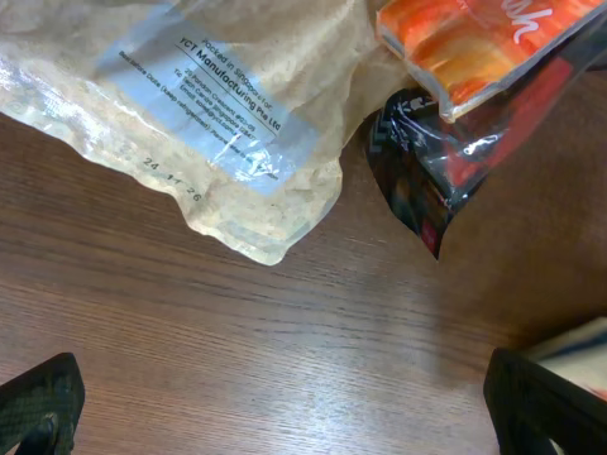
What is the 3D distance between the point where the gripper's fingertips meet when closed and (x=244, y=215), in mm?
85

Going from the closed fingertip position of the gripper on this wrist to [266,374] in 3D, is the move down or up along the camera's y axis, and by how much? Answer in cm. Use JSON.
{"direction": "down", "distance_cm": 4.7}

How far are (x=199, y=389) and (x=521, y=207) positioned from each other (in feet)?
0.651

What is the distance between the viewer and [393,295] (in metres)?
0.224

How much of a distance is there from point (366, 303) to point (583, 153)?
0.139 metres

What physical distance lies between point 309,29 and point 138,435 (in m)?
0.219

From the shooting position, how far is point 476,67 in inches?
5.52

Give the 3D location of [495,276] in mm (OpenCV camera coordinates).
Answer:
(107, 27, 234)

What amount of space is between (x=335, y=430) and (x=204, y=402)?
0.083 meters

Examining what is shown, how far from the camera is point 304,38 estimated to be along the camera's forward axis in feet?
0.462

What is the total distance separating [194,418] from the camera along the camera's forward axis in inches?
8.79

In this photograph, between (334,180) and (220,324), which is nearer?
(334,180)

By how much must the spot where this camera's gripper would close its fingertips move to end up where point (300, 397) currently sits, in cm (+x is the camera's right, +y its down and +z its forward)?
(0.3, 6.3, 13.9)

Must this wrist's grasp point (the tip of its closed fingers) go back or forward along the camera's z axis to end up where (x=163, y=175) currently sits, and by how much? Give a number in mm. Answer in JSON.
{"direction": "forward", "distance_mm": 61}

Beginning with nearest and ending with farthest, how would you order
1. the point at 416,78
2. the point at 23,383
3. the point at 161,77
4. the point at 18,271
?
the point at 23,383
the point at 161,77
the point at 416,78
the point at 18,271

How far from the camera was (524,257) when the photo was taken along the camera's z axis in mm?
234

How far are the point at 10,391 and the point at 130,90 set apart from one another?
9.5 cm

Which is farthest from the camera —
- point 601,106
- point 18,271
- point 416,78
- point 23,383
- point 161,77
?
point 601,106

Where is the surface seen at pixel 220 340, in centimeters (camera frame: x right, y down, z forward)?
(-4.3, 5.9, 21.1)

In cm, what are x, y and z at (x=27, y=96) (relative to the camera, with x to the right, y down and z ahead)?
(-9.2, -4.3, 13.1)

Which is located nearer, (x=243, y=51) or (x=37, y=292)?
(x=243, y=51)

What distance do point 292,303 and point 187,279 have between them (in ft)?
0.180

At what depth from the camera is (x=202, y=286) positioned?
19.9cm

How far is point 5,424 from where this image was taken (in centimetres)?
6.8

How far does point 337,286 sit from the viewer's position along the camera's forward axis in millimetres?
215

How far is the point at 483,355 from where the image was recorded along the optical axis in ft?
0.828

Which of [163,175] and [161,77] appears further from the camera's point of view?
[163,175]
